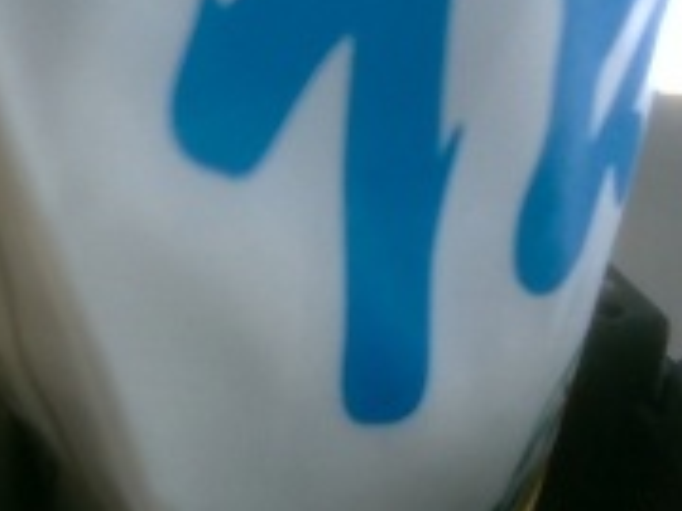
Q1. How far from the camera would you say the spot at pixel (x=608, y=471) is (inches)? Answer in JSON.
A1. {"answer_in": 3.2}

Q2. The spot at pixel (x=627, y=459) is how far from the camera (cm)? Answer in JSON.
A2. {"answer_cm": 8.1}

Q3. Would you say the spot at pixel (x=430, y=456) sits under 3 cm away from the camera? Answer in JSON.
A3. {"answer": false}

